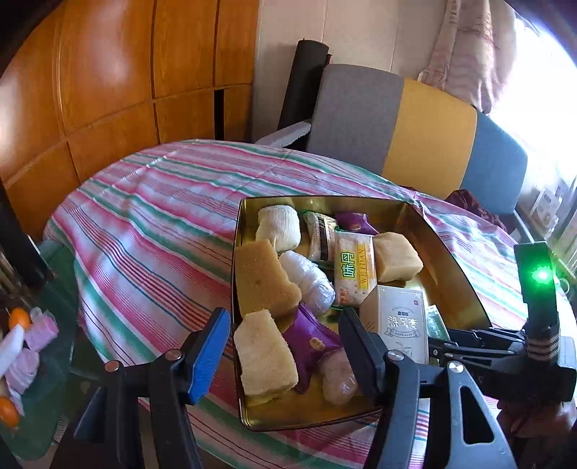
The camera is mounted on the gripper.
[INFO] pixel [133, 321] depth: 7.9 inches
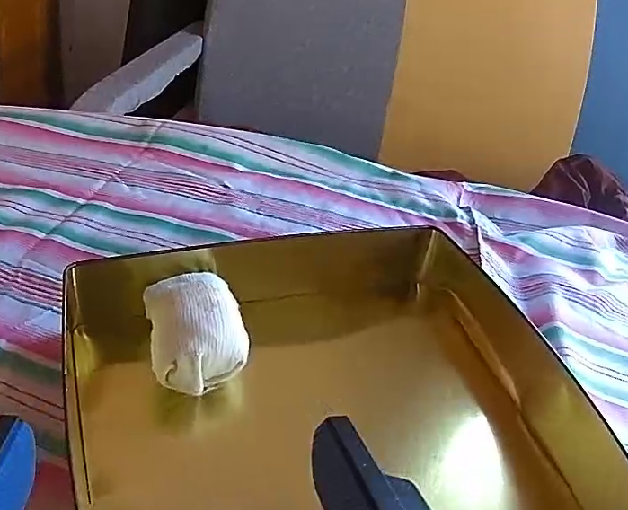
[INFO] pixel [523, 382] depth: 13.4 inches
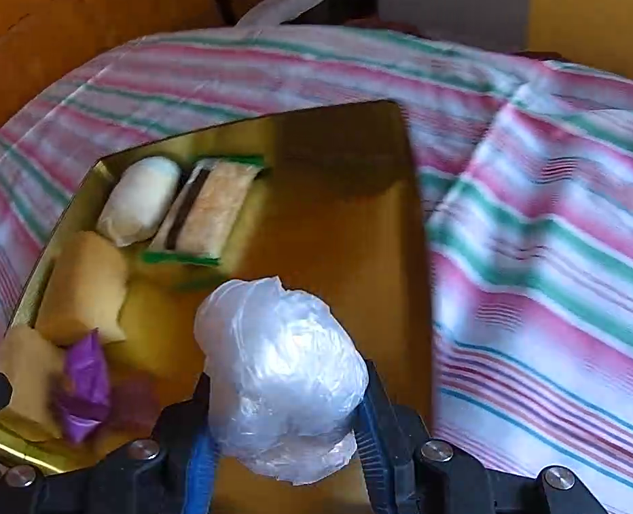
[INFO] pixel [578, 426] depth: 6.9 inches
